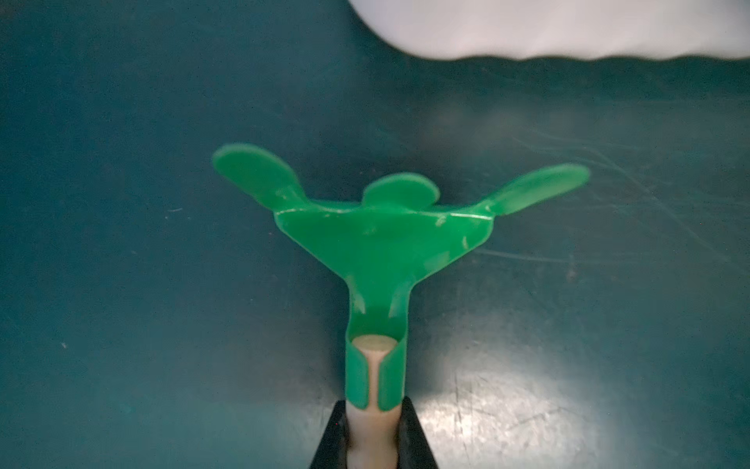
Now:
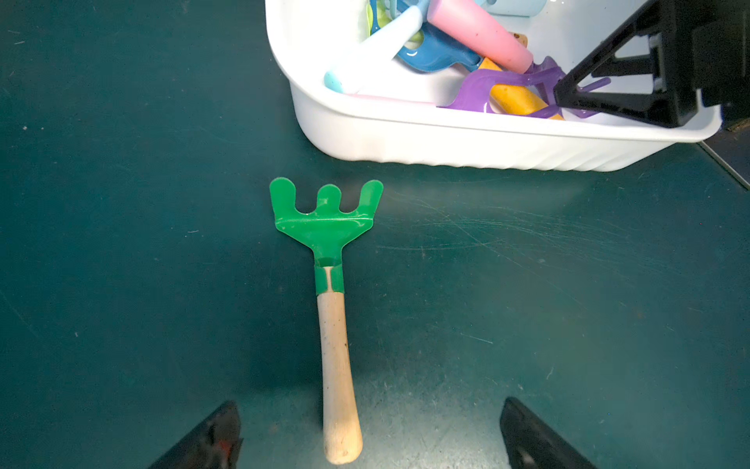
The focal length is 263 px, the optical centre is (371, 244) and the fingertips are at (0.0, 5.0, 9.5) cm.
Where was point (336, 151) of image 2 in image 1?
[416, 39]
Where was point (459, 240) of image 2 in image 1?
[663, 247]
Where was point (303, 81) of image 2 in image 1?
out of view
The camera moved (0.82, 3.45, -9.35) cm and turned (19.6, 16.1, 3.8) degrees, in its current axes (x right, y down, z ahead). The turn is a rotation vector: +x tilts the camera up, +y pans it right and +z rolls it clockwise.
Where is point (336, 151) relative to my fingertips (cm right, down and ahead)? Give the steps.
In image 1: (416, 39)
Lens distortion: small
Without the rotation = (416, 39) rotated by (-19.6, -16.1, -3.8) degrees = (331, 157)
Parallax in y = 157 − 151 = 6 px, too small to triangulate
Estimated depth ≈ 17.9 cm
Right of the camera ≈ -2.4 cm
Down from the camera ≈ -6.0 cm
Offset = (right, down, depth) − fingertips = (-2.4, -6.0, 17.9) − (0.0, 5.0, 9.5) = (-2.4, -11.0, 8.4) cm
Is that point where the fingertips would close? no
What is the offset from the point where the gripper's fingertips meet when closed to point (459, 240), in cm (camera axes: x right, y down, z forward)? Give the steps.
In image 1: (663, 247)
Lens distortion: small
Without the rotation = (663, 247) rotated by (-19.6, -16.1, -3.8) degrees = (545, 316)
Parallax in x = 545 − 459 = 86 px
Pixels from centre = 545 − 371 = 174 px
Depth = (focal length × move right − pixels from centre × move ahead) / parallax = (263 × 0.82 − 174 × (-9.35)) / 86 = (215.66 − (-1626.9)) / 86 = 1842.56 / 86 = 21.4 cm
Right of the camera = (x − centre x) × depth / focal length = (459 − 371) × 21.4 / 263 = 7.2 cm
Down from the camera = (y − centre y) × depth / focal length = (240 − 244) × 21.4 / 263 = -0.3 cm
Offset = (right, down, depth) − fingertips = (7.2, -0.3, 21.4) − (0.0, 5.0, 9.5) = (7.2, -5.3, 11.9) cm
Is that point where the fingertips would close? no
